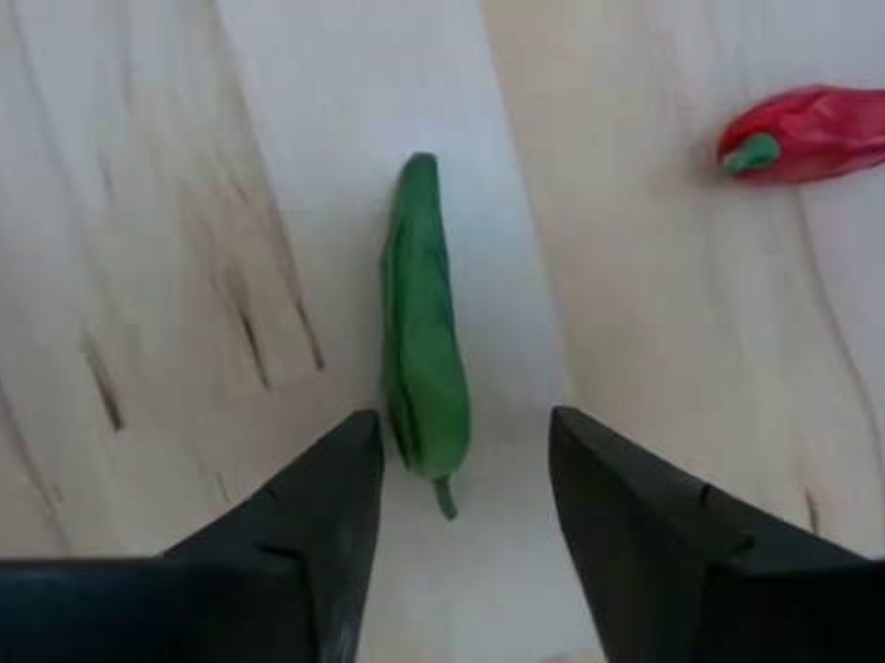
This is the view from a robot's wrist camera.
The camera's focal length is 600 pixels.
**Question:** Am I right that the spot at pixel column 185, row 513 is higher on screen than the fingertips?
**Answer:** No.

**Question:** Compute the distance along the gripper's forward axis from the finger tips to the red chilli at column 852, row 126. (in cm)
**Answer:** 1.6 cm.

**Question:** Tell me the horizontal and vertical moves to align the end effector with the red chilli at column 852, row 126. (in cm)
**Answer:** Right 6.9 cm and up 5.3 cm.

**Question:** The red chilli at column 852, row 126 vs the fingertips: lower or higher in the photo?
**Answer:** Higher.

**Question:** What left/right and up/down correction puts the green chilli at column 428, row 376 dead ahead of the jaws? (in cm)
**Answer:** Left 0.7 cm and up 1.5 cm.

